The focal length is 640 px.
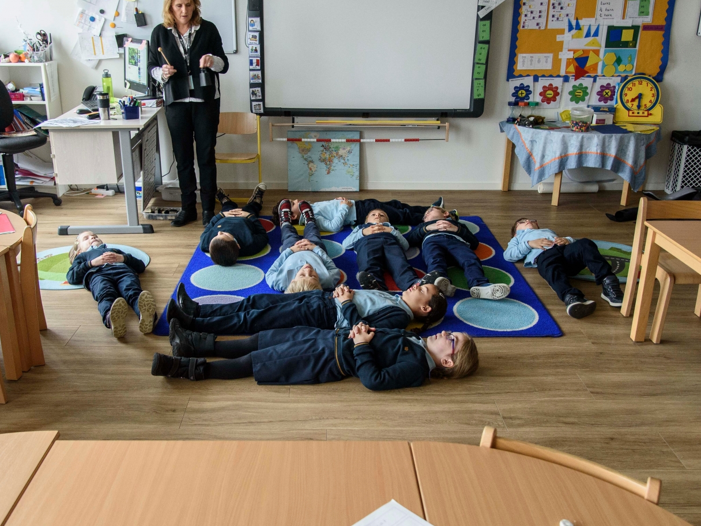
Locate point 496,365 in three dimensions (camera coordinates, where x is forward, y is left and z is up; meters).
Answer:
(2.83, -0.63, -0.45)

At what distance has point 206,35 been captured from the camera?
4365mm

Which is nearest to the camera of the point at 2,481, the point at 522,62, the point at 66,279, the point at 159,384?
the point at 2,481

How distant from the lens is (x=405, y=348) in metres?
2.65

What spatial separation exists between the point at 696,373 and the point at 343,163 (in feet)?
10.9

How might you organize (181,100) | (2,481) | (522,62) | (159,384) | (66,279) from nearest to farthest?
(2,481)
(159,384)
(66,279)
(181,100)
(522,62)

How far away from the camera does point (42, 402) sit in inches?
96.4

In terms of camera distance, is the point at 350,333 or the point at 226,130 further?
the point at 226,130

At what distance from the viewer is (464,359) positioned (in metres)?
2.64

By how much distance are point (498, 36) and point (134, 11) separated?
2969 millimetres

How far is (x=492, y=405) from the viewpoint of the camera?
2.54 m

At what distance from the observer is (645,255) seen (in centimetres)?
293

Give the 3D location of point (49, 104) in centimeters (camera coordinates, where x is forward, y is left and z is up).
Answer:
(500, 244, 129)

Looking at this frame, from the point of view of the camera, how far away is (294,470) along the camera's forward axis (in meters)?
1.23

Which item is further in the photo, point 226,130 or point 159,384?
point 226,130

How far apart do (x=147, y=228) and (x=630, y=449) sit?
3285 millimetres

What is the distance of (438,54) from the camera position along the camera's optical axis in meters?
5.22

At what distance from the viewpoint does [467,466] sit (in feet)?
4.10

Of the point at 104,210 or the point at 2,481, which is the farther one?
the point at 104,210

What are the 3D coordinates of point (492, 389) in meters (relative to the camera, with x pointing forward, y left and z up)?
(2.66, -0.58, -0.52)

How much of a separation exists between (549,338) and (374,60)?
9.94 ft

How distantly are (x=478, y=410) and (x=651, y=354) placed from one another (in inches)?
39.3

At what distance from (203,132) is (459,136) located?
224 centimetres
